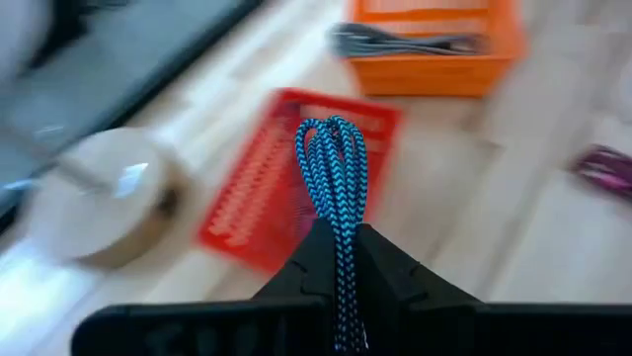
**Question:** Tell me how far into the scene the surface at [452, 47] sits, measured from the camera. Give it in cm.
**Answer:** 31.7 centimeters

**Question:** What's the camera's distance to the surface at [343, 241] in cm?
**Answer:** 9.4 centimeters

**Question:** Work out how far the surface at [61, 222] is from the camera's viewpoint. Give it in cm.
**Answer:** 28.0 centimeters

**Question:** How far away does the surface at [481, 255] sit from the point where this was shot in cm?
**Answer:** 24.4 centimeters

